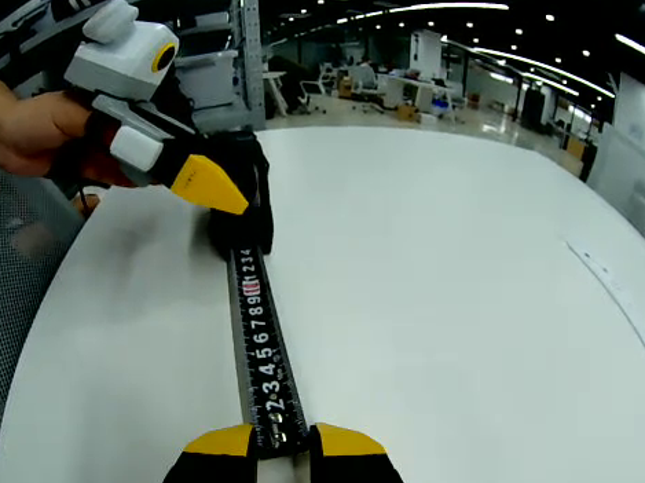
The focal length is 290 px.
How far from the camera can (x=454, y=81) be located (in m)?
4.669

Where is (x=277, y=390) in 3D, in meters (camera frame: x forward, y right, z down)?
(0.108, -0.018, 0.061)

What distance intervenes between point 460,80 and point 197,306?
620.7 centimetres

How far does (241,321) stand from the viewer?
0.153 metres

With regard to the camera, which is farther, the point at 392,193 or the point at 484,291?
the point at 392,193

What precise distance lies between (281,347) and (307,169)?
289 mm

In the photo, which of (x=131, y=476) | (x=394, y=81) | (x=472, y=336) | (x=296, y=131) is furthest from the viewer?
(x=394, y=81)

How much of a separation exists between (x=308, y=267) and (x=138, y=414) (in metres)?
0.155

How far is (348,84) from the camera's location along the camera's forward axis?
4.518 metres

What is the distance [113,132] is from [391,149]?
0.431 metres

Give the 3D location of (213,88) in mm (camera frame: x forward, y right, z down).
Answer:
(1124, -460, -707)

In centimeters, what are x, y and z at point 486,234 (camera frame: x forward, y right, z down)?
(27.0, 17.1, -1.2)

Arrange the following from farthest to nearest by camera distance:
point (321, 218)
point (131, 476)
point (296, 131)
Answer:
point (296, 131) → point (321, 218) → point (131, 476)

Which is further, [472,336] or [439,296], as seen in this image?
[439,296]

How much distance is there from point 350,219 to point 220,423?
20.9cm

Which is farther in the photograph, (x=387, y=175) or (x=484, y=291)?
(x=387, y=175)

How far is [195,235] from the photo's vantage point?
0.830 feet

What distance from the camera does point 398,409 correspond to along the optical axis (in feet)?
0.419

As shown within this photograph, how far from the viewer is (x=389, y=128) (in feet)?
2.055

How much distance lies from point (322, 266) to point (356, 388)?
102mm

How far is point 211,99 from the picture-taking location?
1.152 meters

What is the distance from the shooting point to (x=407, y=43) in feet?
15.099

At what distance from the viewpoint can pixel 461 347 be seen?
160 mm
